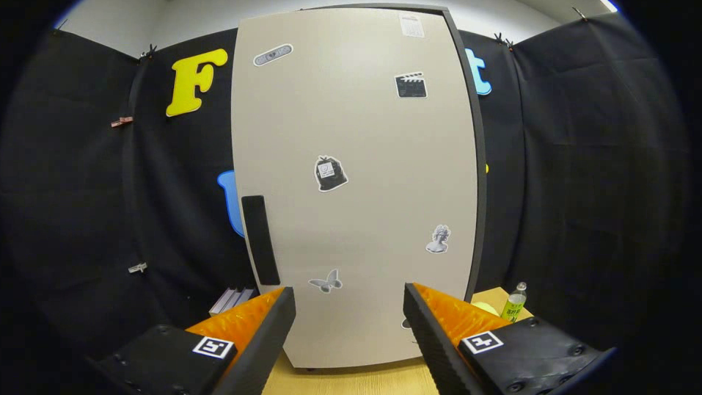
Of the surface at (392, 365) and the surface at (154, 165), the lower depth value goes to the surface at (392, 365).
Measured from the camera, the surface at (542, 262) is 0.78 metres away.
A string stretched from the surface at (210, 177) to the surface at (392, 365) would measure 0.84 metres.
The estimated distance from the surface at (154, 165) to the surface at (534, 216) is 1.53 metres.
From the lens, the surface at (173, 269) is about 0.67 metres away.
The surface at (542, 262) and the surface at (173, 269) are 1.50 metres apart.
